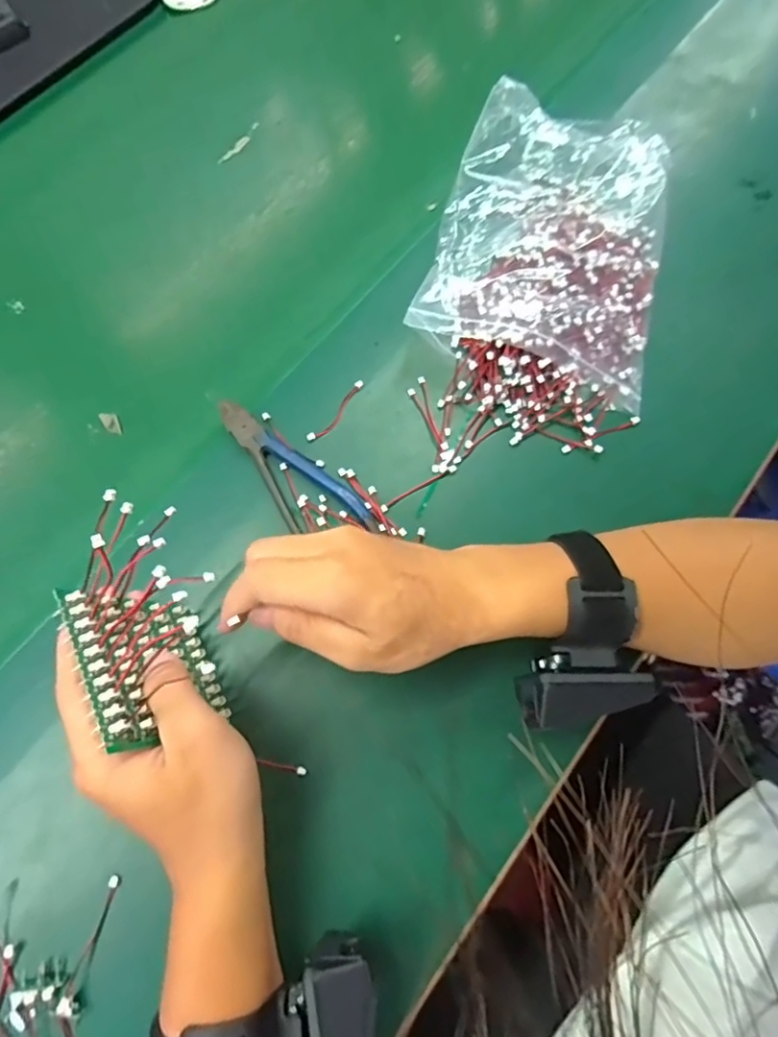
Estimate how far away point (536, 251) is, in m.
0.394
